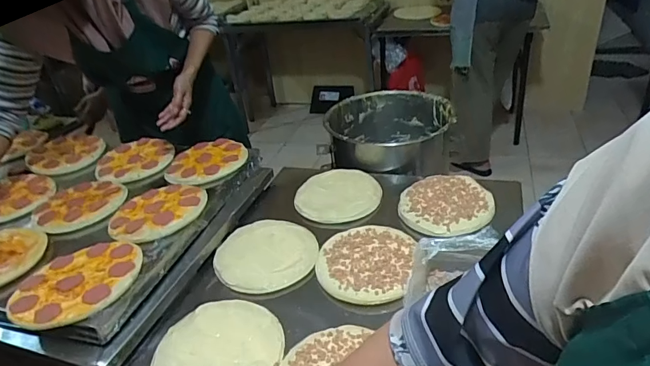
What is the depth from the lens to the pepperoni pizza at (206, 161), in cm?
104.5
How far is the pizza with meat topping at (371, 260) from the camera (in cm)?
81.1
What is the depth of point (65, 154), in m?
1.147
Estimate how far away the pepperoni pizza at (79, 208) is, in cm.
95.4
